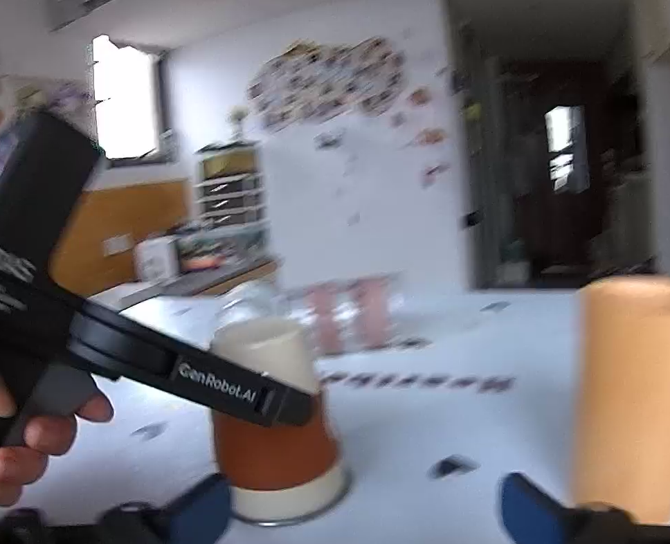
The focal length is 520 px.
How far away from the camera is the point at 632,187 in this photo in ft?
10.176

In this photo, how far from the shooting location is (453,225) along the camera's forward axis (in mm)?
2643

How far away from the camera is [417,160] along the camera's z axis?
2.647 m

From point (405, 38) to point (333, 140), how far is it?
691 mm

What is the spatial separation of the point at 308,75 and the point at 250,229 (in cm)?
93.7

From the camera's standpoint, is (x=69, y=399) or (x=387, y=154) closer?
(x=69, y=399)

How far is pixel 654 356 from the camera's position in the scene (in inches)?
7.31

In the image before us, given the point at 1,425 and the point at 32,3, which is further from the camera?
the point at 32,3

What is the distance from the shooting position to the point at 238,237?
2.861 m

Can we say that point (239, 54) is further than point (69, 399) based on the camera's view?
Yes

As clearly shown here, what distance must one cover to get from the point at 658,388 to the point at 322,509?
0.185m

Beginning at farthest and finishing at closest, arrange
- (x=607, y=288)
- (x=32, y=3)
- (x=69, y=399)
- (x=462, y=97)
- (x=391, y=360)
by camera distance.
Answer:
(x=462, y=97)
(x=32, y=3)
(x=391, y=360)
(x=607, y=288)
(x=69, y=399)

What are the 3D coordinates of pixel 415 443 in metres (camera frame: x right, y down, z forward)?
(0.055, 0.117, 0.338)

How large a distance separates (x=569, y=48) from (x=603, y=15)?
3.058 ft

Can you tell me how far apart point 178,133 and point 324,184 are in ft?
3.522

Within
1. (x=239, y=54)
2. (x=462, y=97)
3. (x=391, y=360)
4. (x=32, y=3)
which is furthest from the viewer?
(x=239, y=54)

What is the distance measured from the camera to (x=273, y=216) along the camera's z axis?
3.013m

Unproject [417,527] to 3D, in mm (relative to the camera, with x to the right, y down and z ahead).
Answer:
(43, 135, 248)

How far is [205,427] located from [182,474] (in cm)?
7.2

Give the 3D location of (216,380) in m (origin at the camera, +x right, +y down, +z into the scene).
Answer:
(-0.045, 0.040, 0.188)

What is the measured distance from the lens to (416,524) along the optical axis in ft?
0.819

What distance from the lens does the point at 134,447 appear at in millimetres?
378

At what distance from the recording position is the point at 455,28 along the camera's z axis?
270.3 centimetres
